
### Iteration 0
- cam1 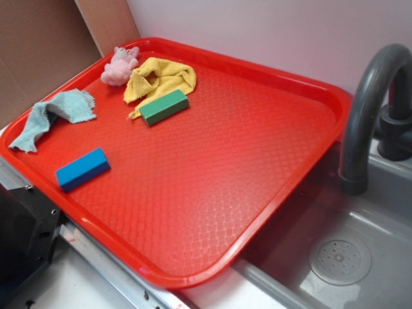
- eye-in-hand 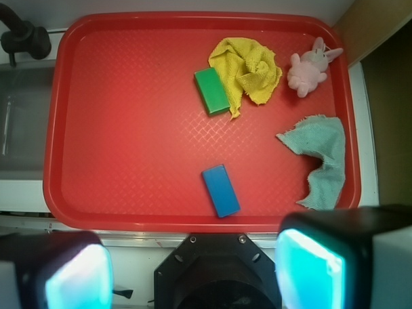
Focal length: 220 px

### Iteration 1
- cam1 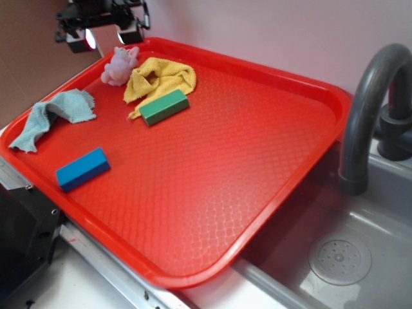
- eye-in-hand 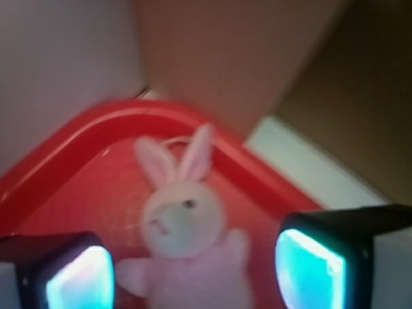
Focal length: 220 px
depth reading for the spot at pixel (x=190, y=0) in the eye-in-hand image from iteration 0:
0.29 m
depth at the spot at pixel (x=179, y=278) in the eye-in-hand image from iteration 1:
0.09 m
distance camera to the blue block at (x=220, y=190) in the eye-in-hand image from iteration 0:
0.27 m
